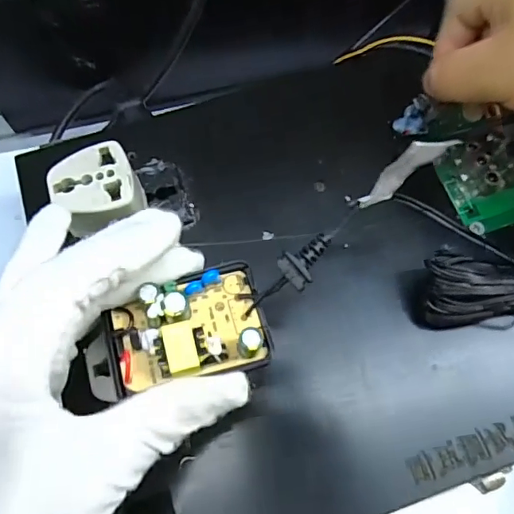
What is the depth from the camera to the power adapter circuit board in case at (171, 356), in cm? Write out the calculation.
Edge pixels: (108, 349), (262, 310)
Actual size across the view ~ 5.6 cm
Apparent size = sqrt((262 - 108)**2 + (349 - 310)**2) = 159 px
Focal length ~ 490 px
Depth = focal length * actual size / apparent size = 490 * 5.6 / 159 = 17.3 cm
